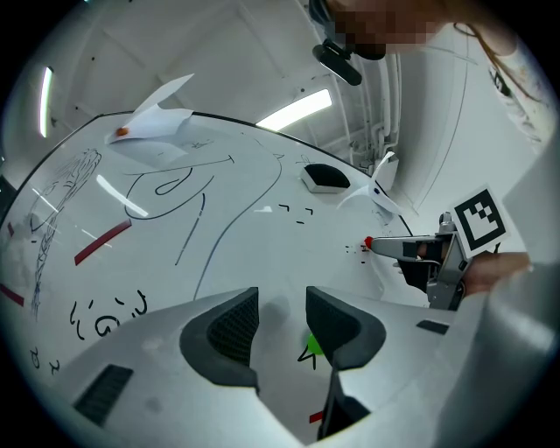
For my depth test, please say which of the green magnet at [312, 344] and the point at [381, 131] is the farther object. point at [381, 131]
For my depth test, please say which of the point at [179, 222] and the point at [193, 144] is the farther object. point at [193, 144]
For my depth test, please say which of the point at [291, 319] and the point at [358, 306] is the farther object. point at [291, 319]
For my depth test, please say which of the point at [292, 337] and the point at [240, 158] is the farther object. point at [240, 158]
Determine the distance from the green magnet at [312, 344] to the point at [291, 319]. Measure in mm. 31
